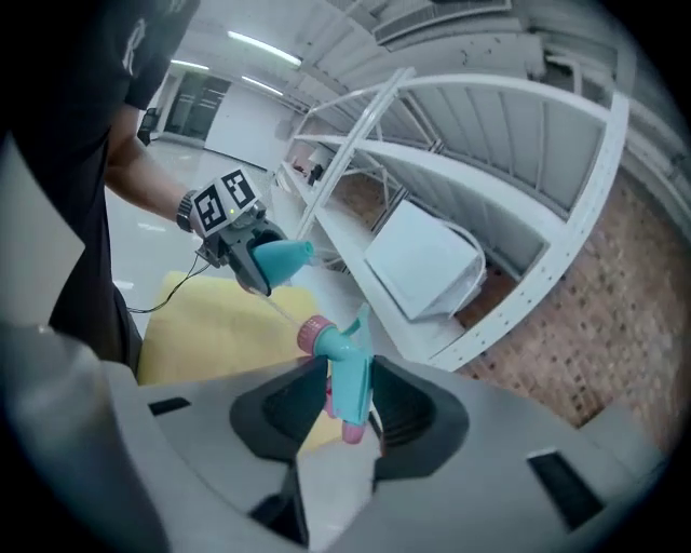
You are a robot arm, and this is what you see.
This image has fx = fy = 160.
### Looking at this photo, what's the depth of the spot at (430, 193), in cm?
78.7cm

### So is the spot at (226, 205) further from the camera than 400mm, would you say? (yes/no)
no

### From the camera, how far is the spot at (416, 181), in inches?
30.5in

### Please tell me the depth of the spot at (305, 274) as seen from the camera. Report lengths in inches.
43.0in

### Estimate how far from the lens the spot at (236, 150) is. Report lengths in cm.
415.1cm

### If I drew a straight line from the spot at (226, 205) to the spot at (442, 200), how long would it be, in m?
0.902m

